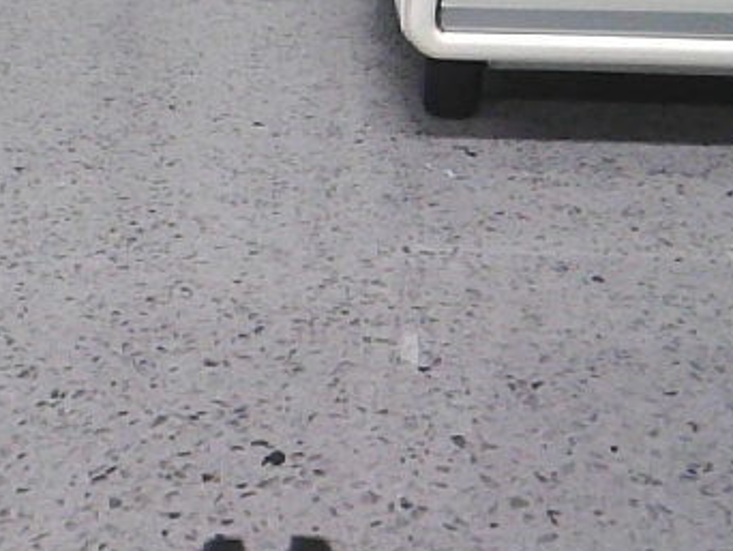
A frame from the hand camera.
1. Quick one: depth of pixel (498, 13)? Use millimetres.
289 mm
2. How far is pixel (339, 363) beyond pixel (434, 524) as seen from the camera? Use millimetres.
37 mm
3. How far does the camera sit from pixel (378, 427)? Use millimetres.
205 mm
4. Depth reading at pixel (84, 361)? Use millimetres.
216 mm
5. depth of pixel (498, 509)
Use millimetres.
189 mm
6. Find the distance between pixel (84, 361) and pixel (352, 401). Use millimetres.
57 mm
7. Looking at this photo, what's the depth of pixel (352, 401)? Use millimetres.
211 mm
